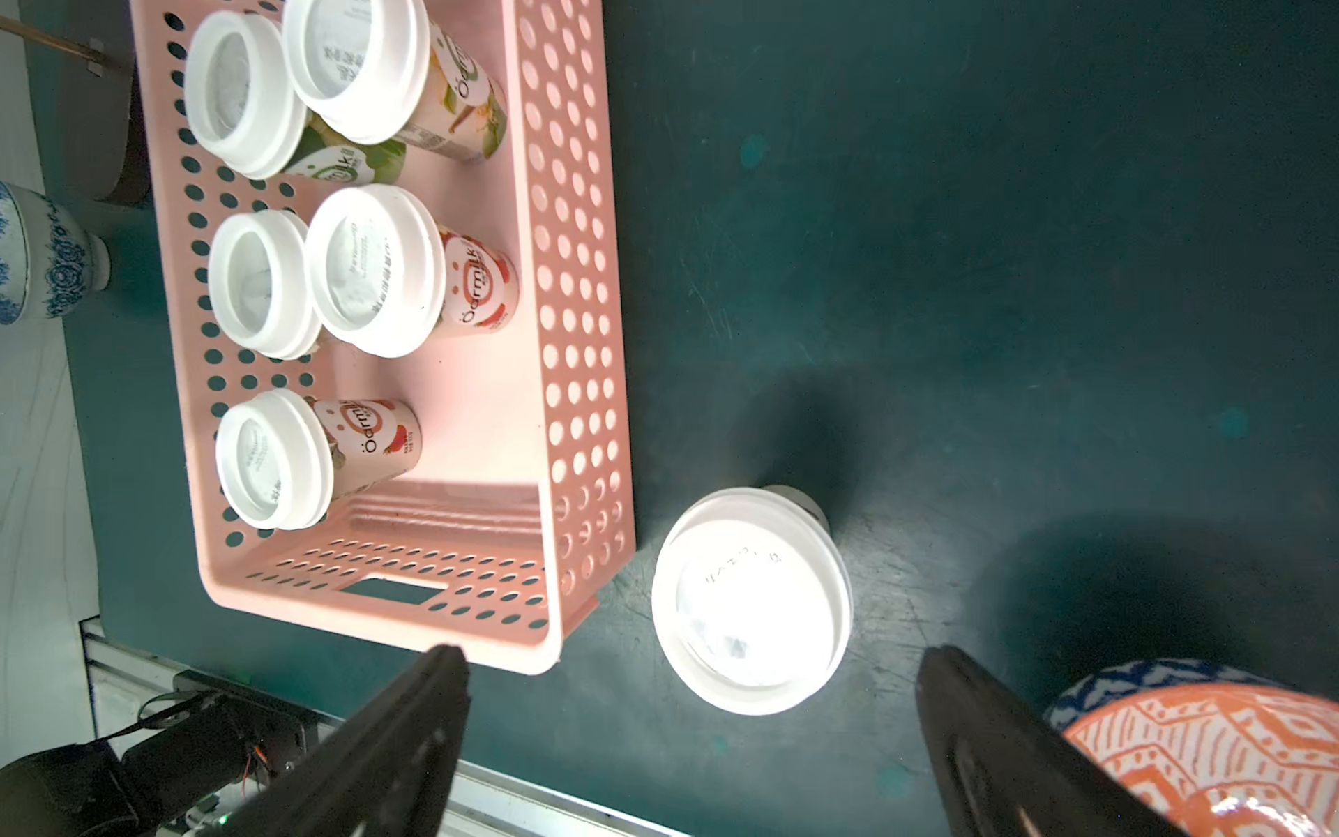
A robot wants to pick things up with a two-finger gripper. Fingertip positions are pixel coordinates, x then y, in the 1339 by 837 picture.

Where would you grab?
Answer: [[669, 506], [870, 642]]

